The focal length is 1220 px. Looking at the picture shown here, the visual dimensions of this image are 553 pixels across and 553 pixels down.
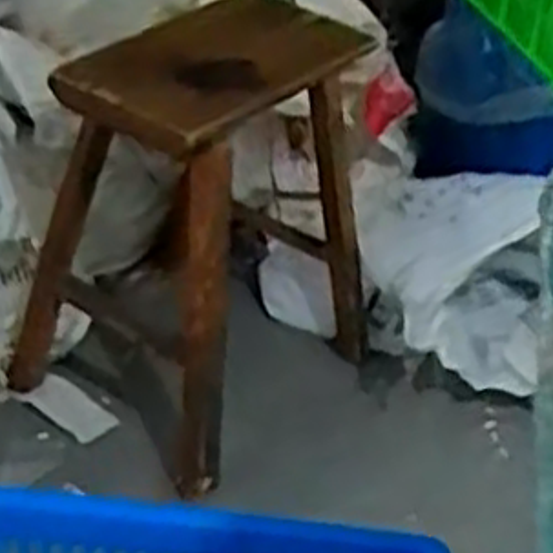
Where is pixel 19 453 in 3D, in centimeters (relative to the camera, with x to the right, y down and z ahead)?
(-32.5, 22.3, 152.2)

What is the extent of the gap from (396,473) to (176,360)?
1.067 ft

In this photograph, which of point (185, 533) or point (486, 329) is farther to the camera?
point (486, 329)

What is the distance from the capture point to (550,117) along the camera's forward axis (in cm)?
172.2

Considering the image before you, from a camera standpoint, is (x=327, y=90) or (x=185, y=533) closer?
(x=185, y=533)

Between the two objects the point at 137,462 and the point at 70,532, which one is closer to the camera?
the point at 70,532

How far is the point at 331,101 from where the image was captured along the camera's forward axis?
148.3 centimetres

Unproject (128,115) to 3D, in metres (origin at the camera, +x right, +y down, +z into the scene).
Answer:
(-0.155, -0.167, 1.298)

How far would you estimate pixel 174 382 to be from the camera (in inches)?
61.84

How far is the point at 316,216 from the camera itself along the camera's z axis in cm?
178.1

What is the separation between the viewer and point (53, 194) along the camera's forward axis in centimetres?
158.1

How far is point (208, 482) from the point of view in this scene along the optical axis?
5.023 feet

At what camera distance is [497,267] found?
1629 mm

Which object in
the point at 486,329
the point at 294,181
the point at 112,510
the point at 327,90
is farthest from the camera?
the point at 294,181

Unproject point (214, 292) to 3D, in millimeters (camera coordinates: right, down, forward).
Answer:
(-73, 20, 1437)

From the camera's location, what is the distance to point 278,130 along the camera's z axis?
180.6cm

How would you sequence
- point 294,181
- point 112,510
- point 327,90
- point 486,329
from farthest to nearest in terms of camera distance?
1. point 294,181
2. point 486,329
3. point 327,90
4. point 112,510

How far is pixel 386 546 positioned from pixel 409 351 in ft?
2.386

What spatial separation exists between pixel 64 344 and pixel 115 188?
22.5cm

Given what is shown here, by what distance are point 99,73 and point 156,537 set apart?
0.532 meters

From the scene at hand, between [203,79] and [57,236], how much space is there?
26.8cm

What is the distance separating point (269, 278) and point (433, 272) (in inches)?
11.42

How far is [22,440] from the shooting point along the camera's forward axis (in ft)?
5.042
